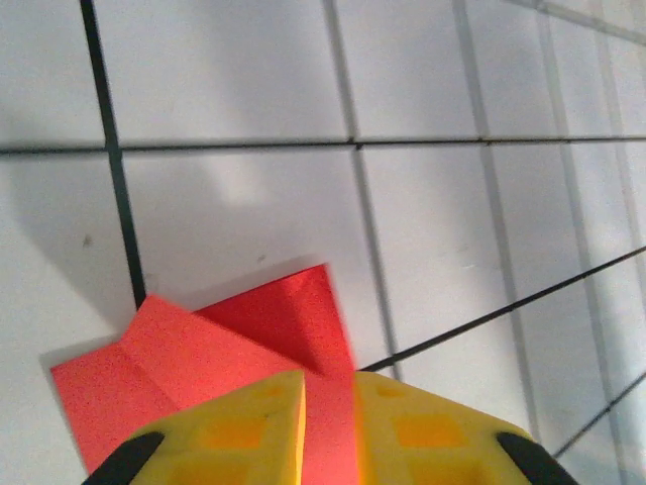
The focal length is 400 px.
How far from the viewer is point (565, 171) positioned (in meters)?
0.289

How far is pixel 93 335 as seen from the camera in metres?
0.119

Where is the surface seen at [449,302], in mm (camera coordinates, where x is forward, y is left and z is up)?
(207, -67, -30)

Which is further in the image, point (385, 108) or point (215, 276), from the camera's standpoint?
point (385, 108)

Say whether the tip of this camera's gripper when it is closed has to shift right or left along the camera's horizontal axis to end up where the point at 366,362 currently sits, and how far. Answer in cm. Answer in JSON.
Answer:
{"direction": "right", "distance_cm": 1.9}

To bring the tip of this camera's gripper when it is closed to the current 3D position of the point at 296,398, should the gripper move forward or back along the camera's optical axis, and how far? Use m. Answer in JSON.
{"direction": "back", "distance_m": 0.017}

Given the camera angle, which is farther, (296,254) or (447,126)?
(447,126)

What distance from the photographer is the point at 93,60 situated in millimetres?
126

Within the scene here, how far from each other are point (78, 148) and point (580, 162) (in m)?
0.330

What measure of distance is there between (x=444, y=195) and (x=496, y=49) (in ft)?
0.382

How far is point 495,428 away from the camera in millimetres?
65

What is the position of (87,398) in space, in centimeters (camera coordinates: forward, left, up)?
(11.7, 6.9, -4.5)

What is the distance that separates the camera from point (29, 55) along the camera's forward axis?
117 millimetres

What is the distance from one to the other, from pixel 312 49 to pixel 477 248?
0.137 meters

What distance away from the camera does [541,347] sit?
0.823 ft

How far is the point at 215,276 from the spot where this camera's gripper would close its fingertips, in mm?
66

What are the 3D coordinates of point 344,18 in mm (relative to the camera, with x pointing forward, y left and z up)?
(186, -11, 106)

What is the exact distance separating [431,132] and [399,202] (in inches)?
1.87

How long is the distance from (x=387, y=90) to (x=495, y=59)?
10.4 cm

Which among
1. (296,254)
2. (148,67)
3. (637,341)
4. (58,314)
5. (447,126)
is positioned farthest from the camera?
(637,341)

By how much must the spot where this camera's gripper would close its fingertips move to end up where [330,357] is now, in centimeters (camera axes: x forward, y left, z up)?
(6.8, -0.2, -1.1)

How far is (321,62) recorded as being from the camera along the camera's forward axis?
0.577 ft

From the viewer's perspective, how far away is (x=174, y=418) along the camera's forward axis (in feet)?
0.227

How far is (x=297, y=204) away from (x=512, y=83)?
18.9cm

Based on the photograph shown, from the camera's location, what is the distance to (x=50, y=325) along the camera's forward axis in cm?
11.4

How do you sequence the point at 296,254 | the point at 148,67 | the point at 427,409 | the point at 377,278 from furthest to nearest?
the point at 377,278, the point at 296,254, the point at 148,67, the point at 427,409

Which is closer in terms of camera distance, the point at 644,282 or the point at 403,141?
the point at 403,141
